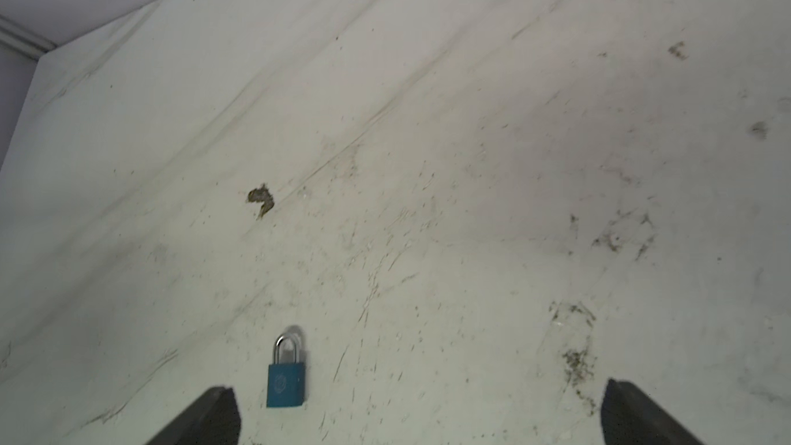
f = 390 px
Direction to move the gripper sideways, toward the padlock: left.
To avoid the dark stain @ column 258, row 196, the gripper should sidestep right.
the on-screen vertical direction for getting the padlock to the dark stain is up
